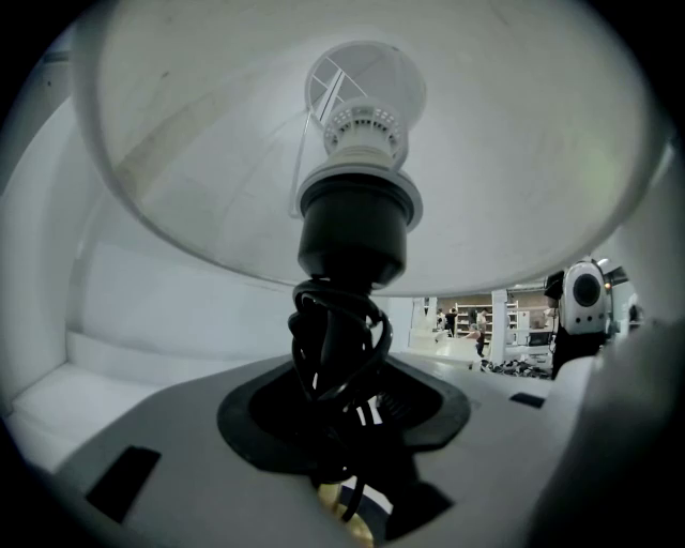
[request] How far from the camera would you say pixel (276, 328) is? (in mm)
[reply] ~435 mm
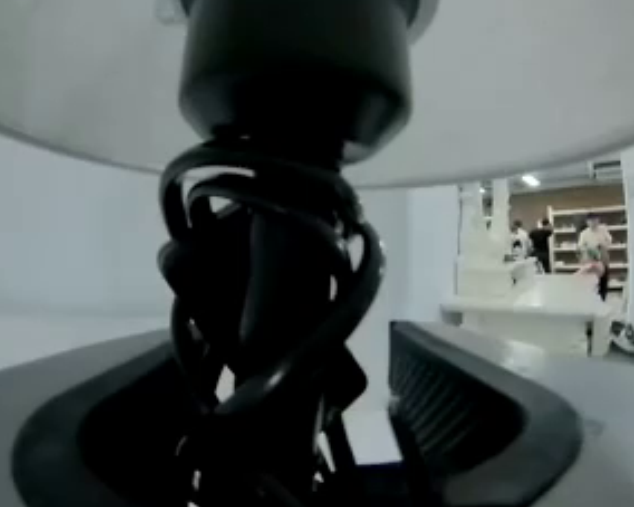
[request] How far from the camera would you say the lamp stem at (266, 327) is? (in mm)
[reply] ~88 mm
